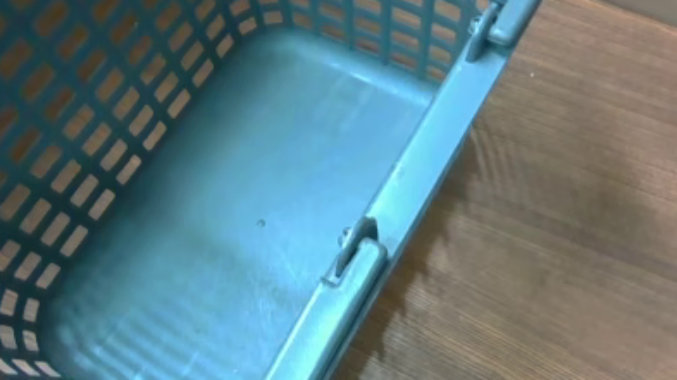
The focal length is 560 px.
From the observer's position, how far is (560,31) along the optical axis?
55.0cm

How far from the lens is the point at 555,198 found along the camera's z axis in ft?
1.560

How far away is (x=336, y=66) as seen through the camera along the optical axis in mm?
524

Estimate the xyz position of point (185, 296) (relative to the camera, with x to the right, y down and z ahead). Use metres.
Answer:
(-0.124, 0.087, 0.449)

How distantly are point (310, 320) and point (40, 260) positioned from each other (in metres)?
0.332

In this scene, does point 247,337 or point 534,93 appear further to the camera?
point 534,93

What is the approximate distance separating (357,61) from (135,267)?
0.866 feet

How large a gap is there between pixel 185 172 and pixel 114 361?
16.6cm

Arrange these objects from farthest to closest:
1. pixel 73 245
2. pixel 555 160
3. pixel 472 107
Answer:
1. pixel 555 160
2. pixel 73 245
3. pixel 472 107

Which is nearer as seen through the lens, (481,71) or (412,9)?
(481,71)

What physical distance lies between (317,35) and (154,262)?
0.248 meters

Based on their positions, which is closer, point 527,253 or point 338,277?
point 338,277

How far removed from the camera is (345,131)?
1.635 feet

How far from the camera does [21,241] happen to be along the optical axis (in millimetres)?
408

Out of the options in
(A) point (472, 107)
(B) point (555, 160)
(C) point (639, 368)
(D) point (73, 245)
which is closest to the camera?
(A) point (472, 107)

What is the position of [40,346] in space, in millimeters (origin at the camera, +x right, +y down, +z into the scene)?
(-232, 122, 429)

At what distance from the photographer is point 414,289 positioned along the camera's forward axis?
1.491 ft

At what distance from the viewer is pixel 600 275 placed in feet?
1.449

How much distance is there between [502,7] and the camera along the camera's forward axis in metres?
0.232

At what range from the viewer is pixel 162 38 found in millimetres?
453

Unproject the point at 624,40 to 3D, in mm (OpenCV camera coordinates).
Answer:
(273, -142, 538)

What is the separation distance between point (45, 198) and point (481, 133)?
363 millimetres

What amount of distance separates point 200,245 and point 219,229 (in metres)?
0.020
